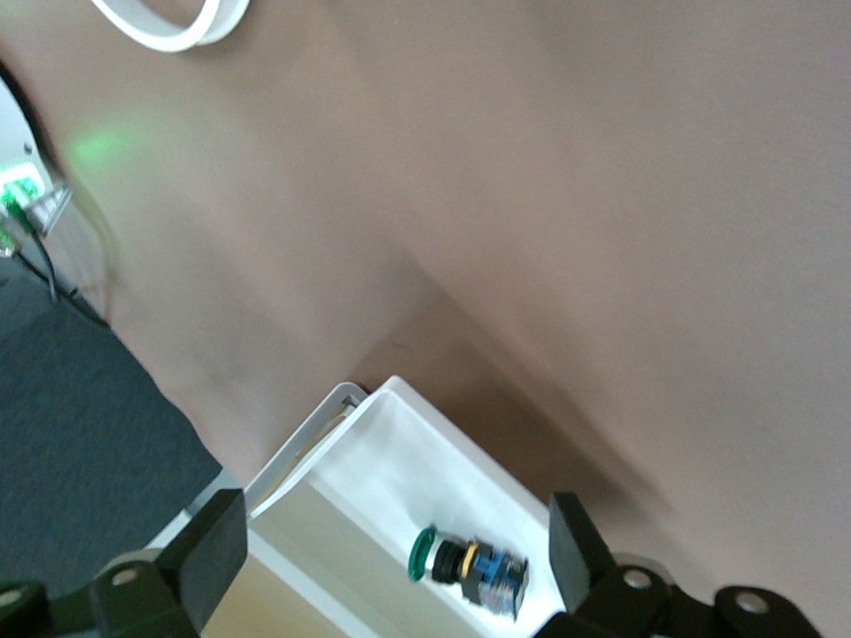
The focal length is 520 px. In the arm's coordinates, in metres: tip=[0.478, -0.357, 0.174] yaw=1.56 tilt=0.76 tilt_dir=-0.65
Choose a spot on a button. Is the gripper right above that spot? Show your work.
Button: pixel (471, 572)
Spot straight below the gripper: (568, 257)
Offset right in the picture ≈ -0.012 m
Offset up in the picture ≈ -0.232 m
Picture right, in the arm's axes = (cos(yaw), sin(yaw)) = (cos(1.56), sin(1.56)) = (0.011, 1.000)
Picture up, in the arm's axes = (-sin(yaw), cos(yaw)) = (-1.000, 0.011)
Move = offset right × picture right + offset up × picture up = -0.012 × (0.011, 1.000) + (-0.232) × (-1.000, 0.011) = (0.232, -0.015) m
Goal = tip + move = (0.478, -0.357) + (0.232, -0.015) = (0.710, -0.372) m
Distance to move = √(0.232² + (-0.015)²) = 0.232 m
Lined up (within 0.02 m)? 0.232 ≥ 0.02, so no
